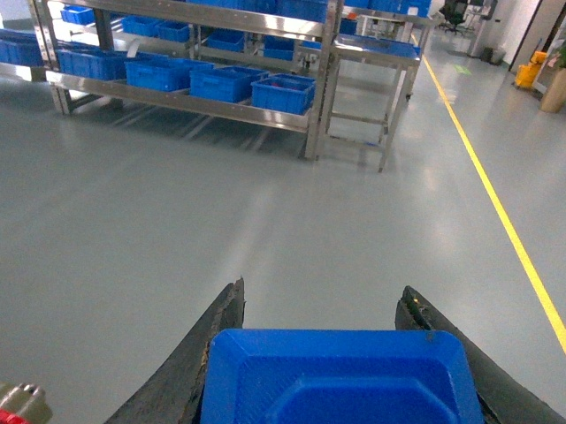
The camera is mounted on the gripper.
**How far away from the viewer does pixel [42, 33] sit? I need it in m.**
2.391

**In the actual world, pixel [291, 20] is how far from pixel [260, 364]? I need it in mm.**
2222

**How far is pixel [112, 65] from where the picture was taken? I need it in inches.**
94.8

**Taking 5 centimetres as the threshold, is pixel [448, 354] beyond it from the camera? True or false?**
True.

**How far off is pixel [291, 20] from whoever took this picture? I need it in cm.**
196.8

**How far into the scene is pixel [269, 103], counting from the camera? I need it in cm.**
228.8

